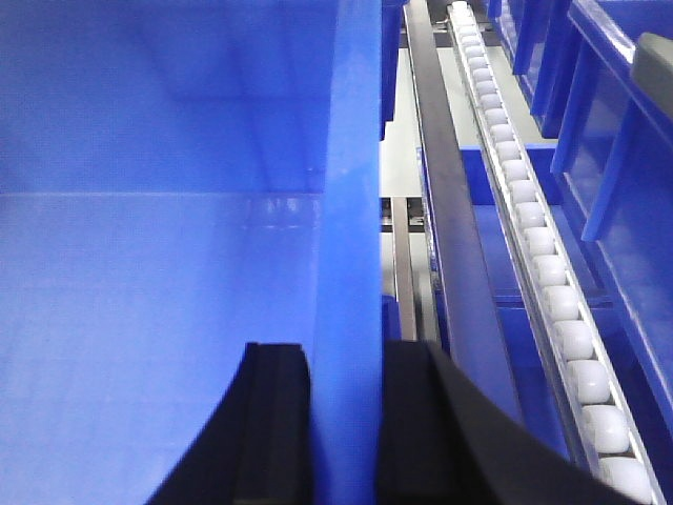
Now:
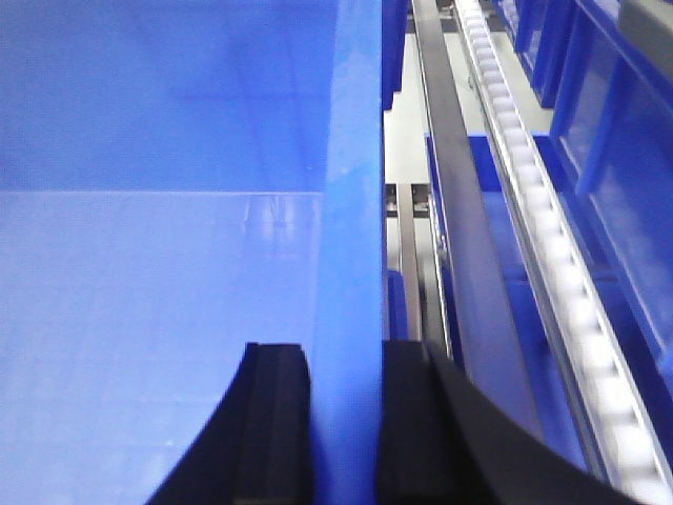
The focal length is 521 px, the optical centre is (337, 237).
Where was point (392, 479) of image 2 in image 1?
on the gripper
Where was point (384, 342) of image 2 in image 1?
on the gripper
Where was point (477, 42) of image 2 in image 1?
[472, 58]
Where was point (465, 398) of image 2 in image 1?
on the gripper
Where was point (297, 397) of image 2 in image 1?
on the gripper
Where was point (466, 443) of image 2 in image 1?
on the gripper
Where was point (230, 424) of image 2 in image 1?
on the gripper
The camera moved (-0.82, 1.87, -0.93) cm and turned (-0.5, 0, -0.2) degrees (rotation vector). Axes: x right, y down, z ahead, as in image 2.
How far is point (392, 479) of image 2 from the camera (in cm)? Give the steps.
Same point in image 1: it moves with the camera, so can't triangulate
Estimated depth ≈ 7.5 cm
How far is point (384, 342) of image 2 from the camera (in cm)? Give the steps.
Same point in image 1: it moves with the camera, so can't triangulate
Estimated depth ≈ 11.2 cm
